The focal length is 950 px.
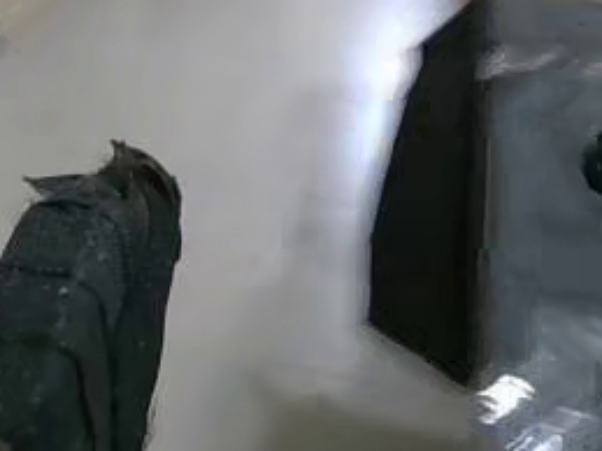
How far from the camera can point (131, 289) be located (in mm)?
85

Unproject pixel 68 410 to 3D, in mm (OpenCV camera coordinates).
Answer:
(-16, 13, 70)

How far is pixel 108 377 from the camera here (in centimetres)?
7.8

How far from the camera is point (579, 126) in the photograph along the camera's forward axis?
2.052ft

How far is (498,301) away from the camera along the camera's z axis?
434 millimetres

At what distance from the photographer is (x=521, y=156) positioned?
570 millimetres

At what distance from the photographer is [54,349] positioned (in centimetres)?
6.9

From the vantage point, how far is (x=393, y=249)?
106.5cm

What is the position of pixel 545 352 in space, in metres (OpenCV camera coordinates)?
(0.103, 0.052, 0.402)

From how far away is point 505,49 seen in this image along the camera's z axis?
0.742 meters

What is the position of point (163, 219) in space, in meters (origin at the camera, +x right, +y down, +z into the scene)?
(-0.014, -0.001, 0.098)

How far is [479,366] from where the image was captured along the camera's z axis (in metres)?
0.401
